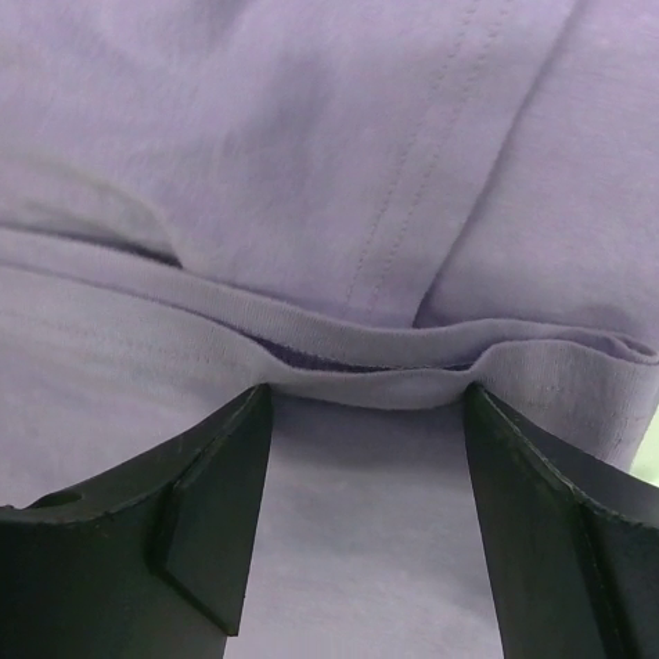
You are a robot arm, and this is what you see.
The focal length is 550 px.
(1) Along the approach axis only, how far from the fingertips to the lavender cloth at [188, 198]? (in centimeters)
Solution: 3.2 centimetres
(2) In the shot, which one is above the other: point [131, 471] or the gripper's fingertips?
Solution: the gripper's fingertips
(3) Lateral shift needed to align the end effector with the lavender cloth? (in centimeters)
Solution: left 4.4 centimetres
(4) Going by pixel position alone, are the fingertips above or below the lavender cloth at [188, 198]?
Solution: below
